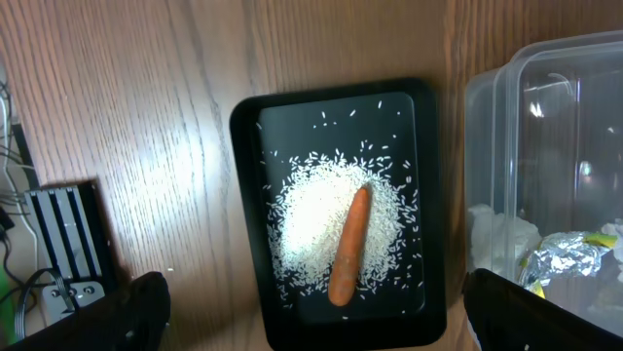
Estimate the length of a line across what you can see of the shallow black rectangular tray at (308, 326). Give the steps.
Real size ≈ 20.3 cm
Edges: (248, 231), (441, 208)
Size in the image = sqrt((441 - 248)^2 + (231 - 208)^2) = 194 px
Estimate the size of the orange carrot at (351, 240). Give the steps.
Real size ≈ 13.1 cm
Edges: (337, 305), (364, 188)
Size in the image = sqrt((364 - 337)^2 + (305 - 188)^2) = 120 px
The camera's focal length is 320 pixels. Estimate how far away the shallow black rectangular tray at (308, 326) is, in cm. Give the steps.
Distance from the camera = focal length * real size / size in the image = 320 * 20.3 / 194 = 33.5 cm
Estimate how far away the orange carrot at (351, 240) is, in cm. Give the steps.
Distance from the camera = focal length * real size / size in the image = 320 * 13.1 / 120 = 34.9 cm
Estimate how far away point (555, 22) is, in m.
0.303
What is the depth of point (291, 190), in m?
0.340
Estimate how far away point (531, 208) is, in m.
0.337
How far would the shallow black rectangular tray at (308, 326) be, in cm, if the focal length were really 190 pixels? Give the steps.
Distance from the camera = focal length * real size / size in the image = 190 * 20.3 / 194 = 19.9 cm
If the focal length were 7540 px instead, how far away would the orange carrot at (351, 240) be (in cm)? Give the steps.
Distance from the camera = focal length * real size / size in the image = 7540 * 13.1 / 120 = 823.1 cm
